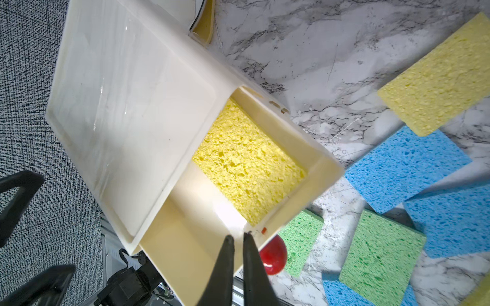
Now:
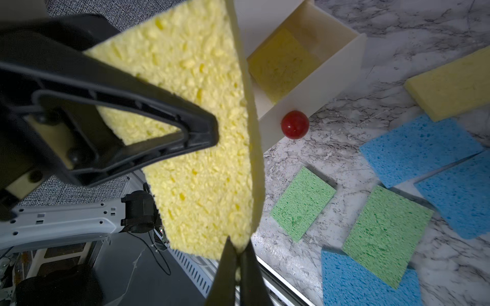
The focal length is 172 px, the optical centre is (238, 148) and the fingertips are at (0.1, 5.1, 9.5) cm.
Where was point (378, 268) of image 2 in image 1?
[376, 298]
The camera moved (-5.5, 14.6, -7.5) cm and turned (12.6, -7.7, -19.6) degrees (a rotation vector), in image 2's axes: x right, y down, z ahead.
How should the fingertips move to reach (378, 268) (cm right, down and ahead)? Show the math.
Same point in image 1: (376, 298)
Lens distortion: small
Without the rotation = (376, 298) rotated by (-12.6, 7.7, 19.6) degrees = (377, 481)
Disparity in y = 481 - 268 = 213 px
Pixels from centre = 481 - 148 = 333 px
Depth = (focal length · move down - pixels from centre · move ahead) / disparity = (172 · 14.6 - 333 · (-7.5)) / 213 = (2511.2 - (-2497.5)) / 213 = 5008.7 / 213 = 23.5 cm
Right of the camera ≈ 19.2 cm
Down from the camera ≈ 15.4 cm
Offset = (right, down, depth) - fingertips = (19.2, 15.4, 23.5) - (0.1, 5.1, 9.5) = (19.1, 10.3, 14.0) cm
Between the fingers? no
